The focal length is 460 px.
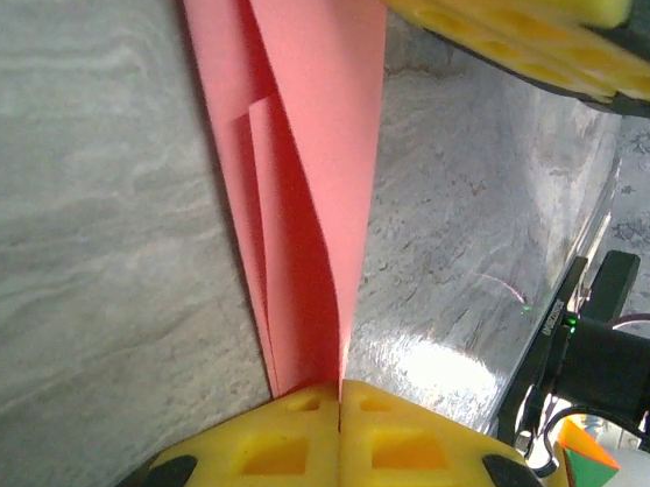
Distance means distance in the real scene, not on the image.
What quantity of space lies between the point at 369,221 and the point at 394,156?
1.6 cm

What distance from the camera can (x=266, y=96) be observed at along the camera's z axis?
6.3 cm

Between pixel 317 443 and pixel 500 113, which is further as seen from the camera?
pixel 500 113

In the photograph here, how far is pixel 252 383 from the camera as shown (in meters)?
0.079

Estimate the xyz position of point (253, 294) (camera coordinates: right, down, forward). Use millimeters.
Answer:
(-11, 8, 73)

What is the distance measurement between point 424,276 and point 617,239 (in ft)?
1.837

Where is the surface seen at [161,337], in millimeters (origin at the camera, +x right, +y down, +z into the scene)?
(-22, 13, 62)

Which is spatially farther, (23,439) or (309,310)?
(309,310)

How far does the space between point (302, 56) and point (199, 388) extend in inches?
2.03

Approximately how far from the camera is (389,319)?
0.386ft

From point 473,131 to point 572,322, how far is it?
10.19 inches

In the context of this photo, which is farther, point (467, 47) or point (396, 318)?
point (396, 318)

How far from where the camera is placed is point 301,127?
69 mm

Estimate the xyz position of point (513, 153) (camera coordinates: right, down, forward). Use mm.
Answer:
(72, -35, 173)

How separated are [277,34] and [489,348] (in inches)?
7.54

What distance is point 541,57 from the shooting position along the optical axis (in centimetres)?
7.1

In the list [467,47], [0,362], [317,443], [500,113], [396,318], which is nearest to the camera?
[0,362]

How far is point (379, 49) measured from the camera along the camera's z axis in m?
0.081

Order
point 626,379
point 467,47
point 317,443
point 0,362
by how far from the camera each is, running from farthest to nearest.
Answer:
point 626,379, point 467,47, point 317,443, point 0,362

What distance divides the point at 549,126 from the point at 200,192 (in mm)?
198

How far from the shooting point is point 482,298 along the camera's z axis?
185mm

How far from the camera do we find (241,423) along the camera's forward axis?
2.88 inches

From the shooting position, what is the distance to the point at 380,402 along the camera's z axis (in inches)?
3.16
